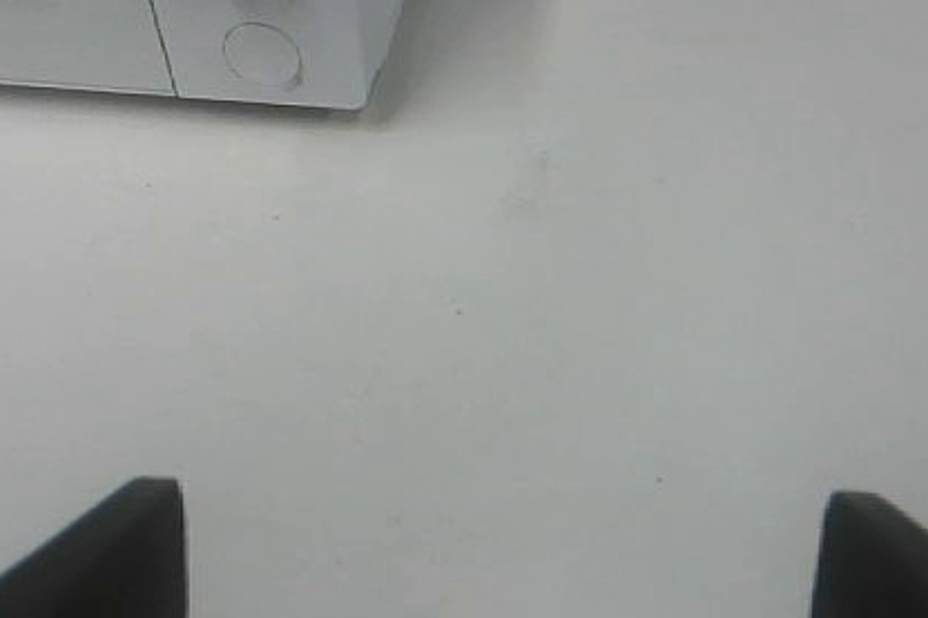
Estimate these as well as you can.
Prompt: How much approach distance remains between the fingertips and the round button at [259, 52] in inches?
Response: 16.3 inches

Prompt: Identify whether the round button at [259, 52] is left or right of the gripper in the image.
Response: left

